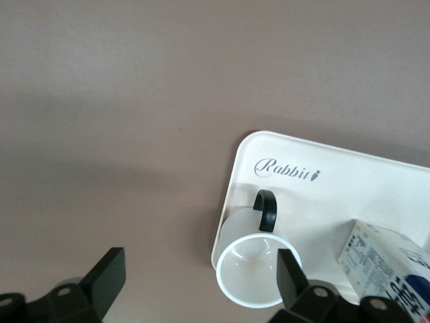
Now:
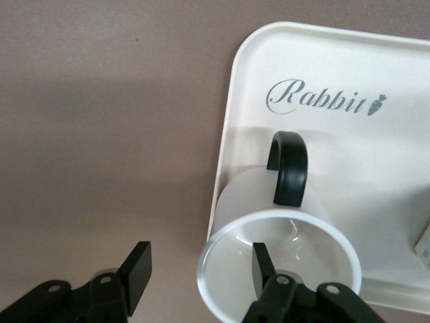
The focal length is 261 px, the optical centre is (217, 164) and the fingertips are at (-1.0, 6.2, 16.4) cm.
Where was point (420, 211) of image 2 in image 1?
[340, 237]
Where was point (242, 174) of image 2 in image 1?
[238, 211]
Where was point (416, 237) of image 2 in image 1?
[338, 253]
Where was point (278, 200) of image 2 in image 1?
[261, 228]
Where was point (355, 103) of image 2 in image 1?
[303, 173]
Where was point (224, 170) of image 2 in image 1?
[226, 208]
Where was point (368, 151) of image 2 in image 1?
[311, 200]
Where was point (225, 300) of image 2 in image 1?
[233, 290]
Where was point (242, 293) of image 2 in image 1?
[239, 287]
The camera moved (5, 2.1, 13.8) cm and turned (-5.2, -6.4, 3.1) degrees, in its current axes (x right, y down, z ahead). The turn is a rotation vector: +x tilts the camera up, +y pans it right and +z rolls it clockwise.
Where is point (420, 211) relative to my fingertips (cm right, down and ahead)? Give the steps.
In image 1: (340, 237)
Lens distortion: small
Without the rotation = (340, 237) rotated by (5.2, 6.4, -3.1) degrees = (378, 208)
Disparity in x = 378 - 420 = -42 px
Pixels from centre = 378 - 217 = 161 px
Depth = (focal length * move right - pixels from centre * move ahead) / disparity = (261 * 5 - 161 * 13.8) / (-42) = (1305 - 2221.8) / (-42) = -916.8 / (-42) = 21.8 cm
Right of the camera ~ 17.1 cm
Down from the camera ~ 4.0 cm
Offset = (right, down, depth) - fingertips = (17.1, 4.0, 21.8) - (-1.0, 6.2, 16.4) = (18.1, -2.2, 5.4) cm
Between the fingers? no
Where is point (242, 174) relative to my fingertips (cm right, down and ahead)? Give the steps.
In image 1: (238, 211)
Lens distortion: small
Without the rotation = (238, 211) rotated by (5.2, 6.4, -3.1) degrees = (269, 185)
Disparity in x = 269 - 242 = 27 px
Pixels from centre = 269 - 217 = 52 px
Depth = (focal length * move right - pixels from centre * move ahead) / disparity = (261 * 5 - 52 * 13.8) / 27 = (1305 - 717.6) / 27 = 587.4 / 27 = 21.8 cm
Right of the camera = (x - centre x) * depth / focal length = (242 - 217) * 21.8 / 261 = 2.1 cm
Down from the camera = (y - centre y) * depth / focal length = (174 - 164) * 21.8 / 261 = 0.8 cm
Offset = (right, down, depth) - fingertips = (2.1, 0.8, 21.8) - (-1.0, 6.2, 16.4) = (3.1, -5.4, 5.4) cm
Between the fingers? no
